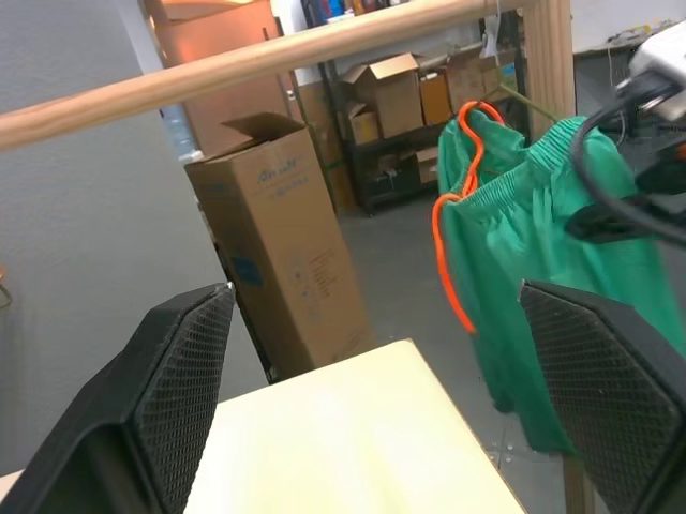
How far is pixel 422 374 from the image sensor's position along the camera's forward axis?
398 millimetres

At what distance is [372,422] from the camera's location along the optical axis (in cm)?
36.2

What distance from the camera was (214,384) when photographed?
91 mm

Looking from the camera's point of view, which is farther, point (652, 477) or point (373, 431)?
point (373, 431)

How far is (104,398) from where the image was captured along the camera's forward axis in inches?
2.42

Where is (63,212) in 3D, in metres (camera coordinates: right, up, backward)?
(-0.360, 0.060, -0.550)

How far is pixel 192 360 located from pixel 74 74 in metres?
0.65

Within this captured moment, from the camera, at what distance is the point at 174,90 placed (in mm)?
346

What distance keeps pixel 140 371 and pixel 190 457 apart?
0.02 m

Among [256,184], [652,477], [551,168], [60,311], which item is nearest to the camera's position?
[652,477]

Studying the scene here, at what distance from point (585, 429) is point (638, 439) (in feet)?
0.05

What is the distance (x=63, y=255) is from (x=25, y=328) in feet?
0.34

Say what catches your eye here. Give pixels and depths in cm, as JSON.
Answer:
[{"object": "rail", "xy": [215, 75], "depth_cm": 34.6}, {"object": "shorts", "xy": [536, 246], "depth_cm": 33.1}]

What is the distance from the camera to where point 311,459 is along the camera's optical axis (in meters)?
0.34

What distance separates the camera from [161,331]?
74 millimetres

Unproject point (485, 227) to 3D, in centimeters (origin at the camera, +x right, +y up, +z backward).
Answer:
(12.5, 2.7, -36.5)

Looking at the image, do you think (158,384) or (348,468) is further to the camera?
(348,468)

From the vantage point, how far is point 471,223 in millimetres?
376
